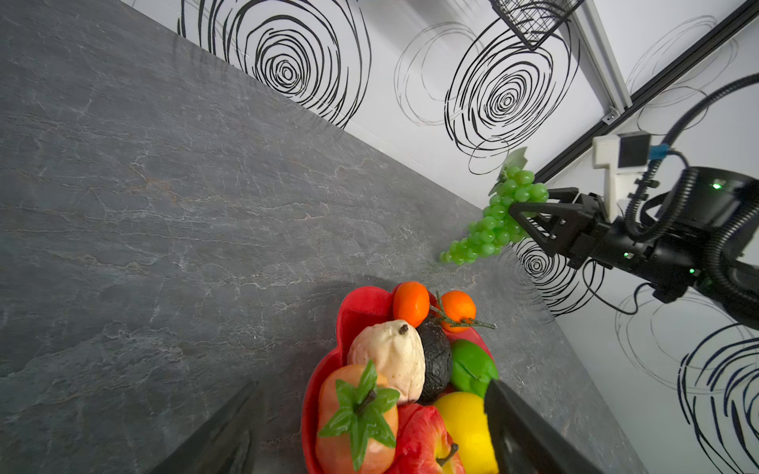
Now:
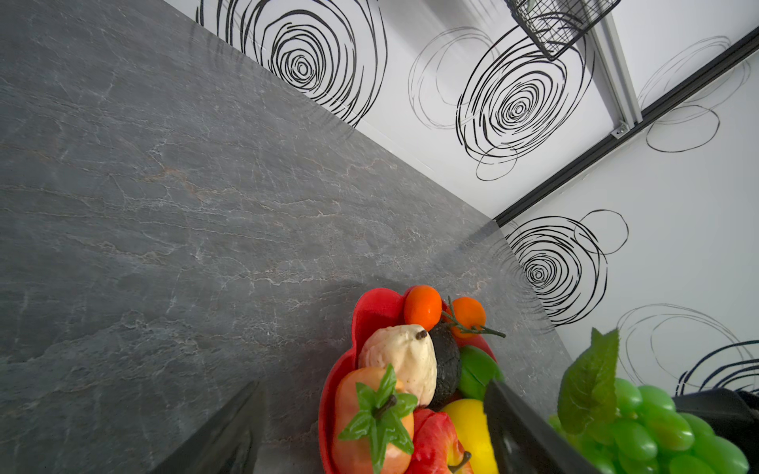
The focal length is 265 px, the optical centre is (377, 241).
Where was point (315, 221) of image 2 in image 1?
[303, 224]
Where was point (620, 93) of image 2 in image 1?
[607, 78]
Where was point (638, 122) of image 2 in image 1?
[628, 107]
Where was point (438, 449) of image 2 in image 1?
[425, 442]
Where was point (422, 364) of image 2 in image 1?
[407, 358]
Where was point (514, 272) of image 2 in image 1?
[512, 264]
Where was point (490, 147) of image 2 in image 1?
[481, 141]
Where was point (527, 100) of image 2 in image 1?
[514, 91]
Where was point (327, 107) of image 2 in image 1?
[315, 110]
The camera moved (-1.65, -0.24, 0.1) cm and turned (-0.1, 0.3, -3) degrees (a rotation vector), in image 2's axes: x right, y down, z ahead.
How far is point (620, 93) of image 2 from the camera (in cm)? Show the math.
Same point in image 1: (607, 78)
Lens distortion: small, but non-square pixels can throw off triangulation
Estimated depth ≈ 62.3 cm
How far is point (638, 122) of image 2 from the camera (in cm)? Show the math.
Same point in image 1: (628, 107)
Lens distortion: small, but non-square pixels can throw off triangulation
Estimated depth ≈ 70.2 cm
